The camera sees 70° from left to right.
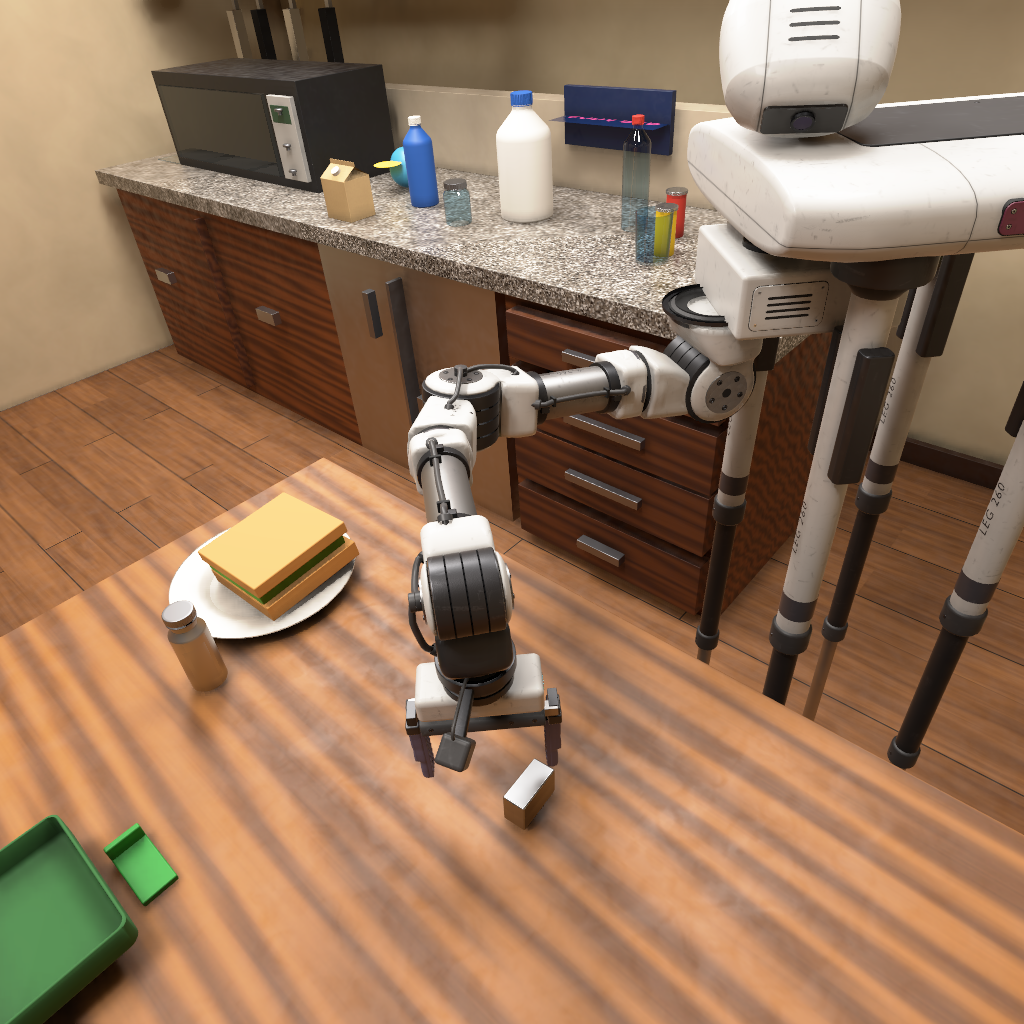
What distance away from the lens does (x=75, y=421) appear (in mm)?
3475

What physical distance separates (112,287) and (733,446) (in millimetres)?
3665

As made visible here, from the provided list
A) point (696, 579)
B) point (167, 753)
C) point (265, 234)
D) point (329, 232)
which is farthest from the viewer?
point (265, 234)

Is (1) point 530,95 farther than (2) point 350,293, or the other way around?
(2) point 350,293

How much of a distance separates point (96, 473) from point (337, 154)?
5.426 feet

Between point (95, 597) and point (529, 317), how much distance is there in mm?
1332

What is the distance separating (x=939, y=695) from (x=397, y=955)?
990 millimetres

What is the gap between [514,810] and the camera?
718 millimetres

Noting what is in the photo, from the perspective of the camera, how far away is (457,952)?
0.646m

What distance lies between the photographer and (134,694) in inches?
35.52

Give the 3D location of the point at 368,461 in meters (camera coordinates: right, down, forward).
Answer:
(-0.595, -0.209, 3.034)

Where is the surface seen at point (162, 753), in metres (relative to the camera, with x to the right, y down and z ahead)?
(-0.397, 0.274, 0.831)

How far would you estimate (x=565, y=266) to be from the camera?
2.023 meters

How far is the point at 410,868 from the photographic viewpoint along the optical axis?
0.708 metres

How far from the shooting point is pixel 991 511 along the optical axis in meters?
0.999

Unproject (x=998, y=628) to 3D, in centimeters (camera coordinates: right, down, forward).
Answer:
(140.7, 33.7, 211.6)

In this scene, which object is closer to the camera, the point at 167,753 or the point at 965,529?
the point at 167,753

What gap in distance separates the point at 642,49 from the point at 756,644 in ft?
7.238

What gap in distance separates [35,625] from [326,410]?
2258 mm

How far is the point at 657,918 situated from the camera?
65.8 cm

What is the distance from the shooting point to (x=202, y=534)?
1150 mm

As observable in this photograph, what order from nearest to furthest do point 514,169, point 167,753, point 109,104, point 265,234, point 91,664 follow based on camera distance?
point 167,753, point 91,664, point 514,169, point 265,234, point 109,104
